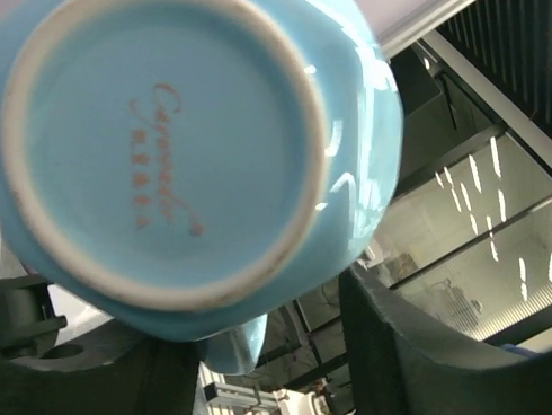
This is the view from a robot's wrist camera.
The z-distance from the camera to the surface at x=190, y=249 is 0.07 m.
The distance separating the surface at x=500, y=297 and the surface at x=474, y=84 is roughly 2.05 m.
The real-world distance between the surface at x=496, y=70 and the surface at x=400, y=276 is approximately 2.15 m.
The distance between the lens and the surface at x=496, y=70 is 4.13 m.
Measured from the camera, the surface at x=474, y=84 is 4.29 m away.
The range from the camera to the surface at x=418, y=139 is 4.65 m.
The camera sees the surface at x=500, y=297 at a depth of 3.77 m.
